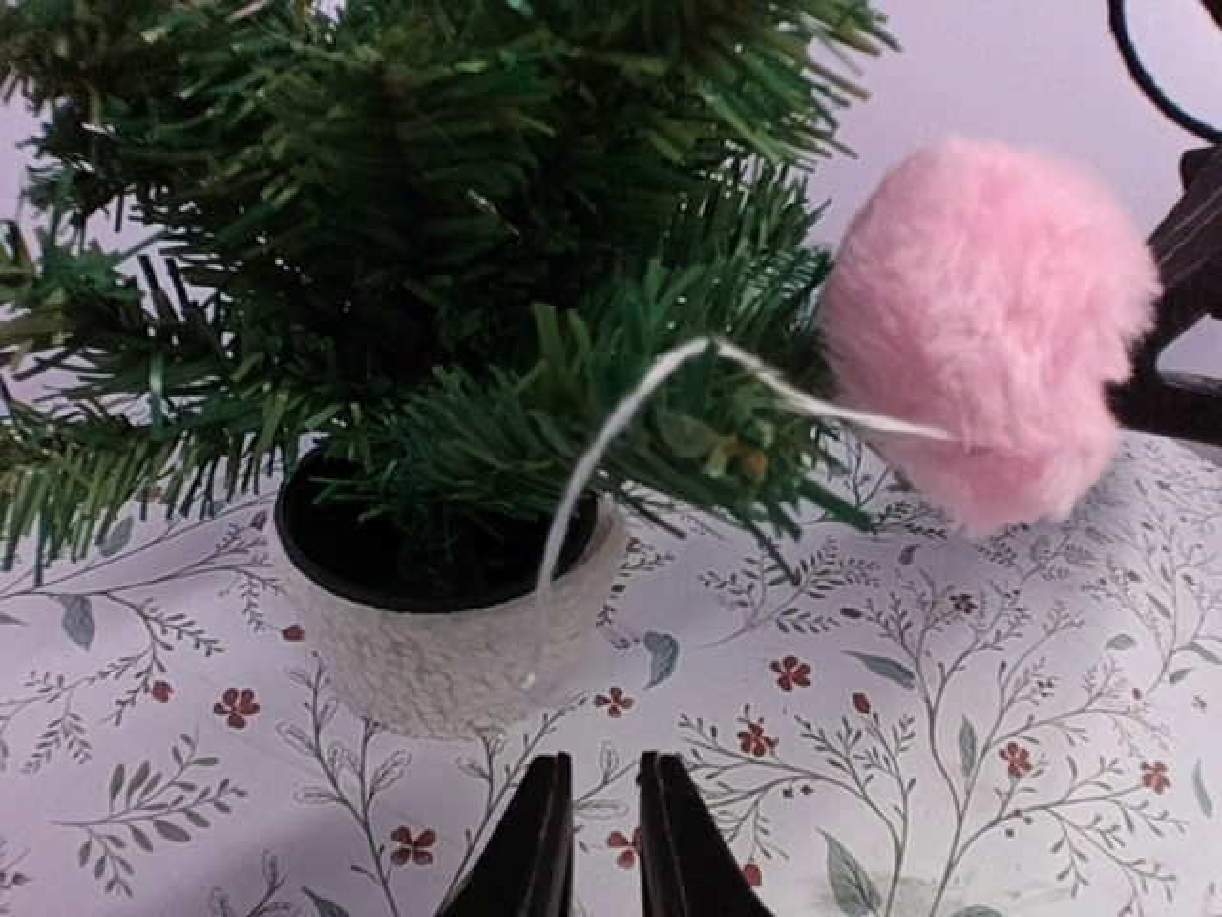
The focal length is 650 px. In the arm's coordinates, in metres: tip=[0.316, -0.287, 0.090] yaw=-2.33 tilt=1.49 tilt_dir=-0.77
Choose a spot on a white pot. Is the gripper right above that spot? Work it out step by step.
White pot: at (449, 631)
Spot straight below the gripper: below the image
Offset right in the image ≈ -0.036 m
Offset up in the image ≈ 0.055 m
Image right, in the arm's axes = (cos(yaw), sin(yaw)) = (cos(-2.33), sin(-2.33)) = (-0.688, -0.725)
Image up, in the arm's axes = (-sin(yaw), cos(yaw)) = (0.725, -0.688)
Move = offset right × image right + offset up × image up = -0.036 × (-0.688, -0.725) + 0.055 × (0.725, -0.688) = (0.065, -0.012) m
Target = tip + move = (0.316, -0.287) + (0.065, -0.012) = (0.381, -0.299) m
Length of the move = √(0.065² + (-0.012)²) = 0.066 m
Lined up (within 0.02 m)? 0.066 ≥ 0.02, so no
